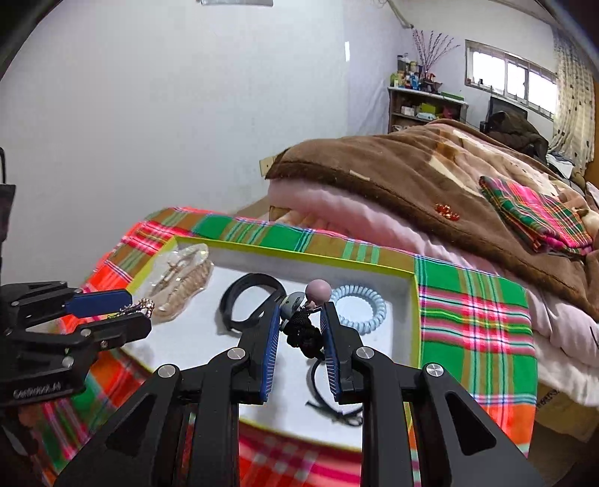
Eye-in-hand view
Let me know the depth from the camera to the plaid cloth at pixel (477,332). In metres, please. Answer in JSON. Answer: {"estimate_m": 0.163}
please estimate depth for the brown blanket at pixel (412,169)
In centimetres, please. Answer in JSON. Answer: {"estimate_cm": 42.5}
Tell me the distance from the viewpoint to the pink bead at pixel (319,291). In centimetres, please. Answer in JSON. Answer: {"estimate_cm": 12.7}
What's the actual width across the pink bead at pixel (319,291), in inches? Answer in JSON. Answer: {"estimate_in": 0.6}
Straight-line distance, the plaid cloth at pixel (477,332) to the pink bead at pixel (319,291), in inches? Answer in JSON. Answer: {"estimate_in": 6.9}
